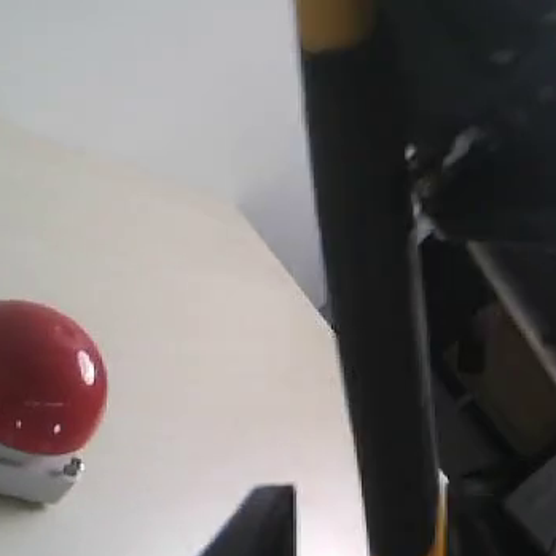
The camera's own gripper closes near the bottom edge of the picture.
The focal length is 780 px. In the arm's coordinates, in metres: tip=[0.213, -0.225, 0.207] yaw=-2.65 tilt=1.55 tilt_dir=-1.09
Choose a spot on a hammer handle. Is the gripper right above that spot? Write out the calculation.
Hammer handle: at (364, 305)
Where the gripper would land: below the picture
Offset right in the picture ≈ -0.029 m
Offset up in the picture ≈ 0.001 m
Picture right, in the arm's axes = (cos(yaw), sin(yaw)) = (cos(-2.65), sin(-2.65)) = (-0.882, -0.472)
Picture up, in the arm's axes = (-sin(yaw), cos(yaw)) = (0.472, -0.882)
Move = offset right * picture right + offset up * picture up = -0.029 * (-0.882, -0.472) + 0.001 * (0.472, -0.882) = (0.026, 0.013) m
Target = tip + move = (0.213, -0.225) + (0.026, 0.013) = (0.239, -0.212) m
Length of the move = sqrt(0.026^2 + 0.013^2) = 0.029 m
Lined up (within 0.02 m)? 0.029 >= 0.02, so no
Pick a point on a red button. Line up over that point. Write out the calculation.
Red button: at (16, 375)
Where the gripper would land: below the picture
Offset right in the picture ≈ -0.052 m
Offset up in the picture ≈ 0.242 m
Picture right, in the arm's axes = (cos(yaw), sin(yaw)) = (cos(-2.65), sin(-2.65)) = (-0.882, -0.472)
Picture up, in the arm's axes = (-sin(yaw), cos(yaw)) = (0.472, -0.882)
Move = offset right * picture right + offset up * picture up = -0.052 * (-0.882, -0.472) + 0.242 * (0.472, -0.882) = (0.160, -0.189) m
Target = tip + move = (0.213, -0.225) + (0.160, -0.189) = (0.373, -0.414) m
Length of the move = sqrt(0.160^2 + (-0.189)^2) = 0.248 m
Lined up before moving (within 0.02 m)? 0.248 >= 0.02, so no
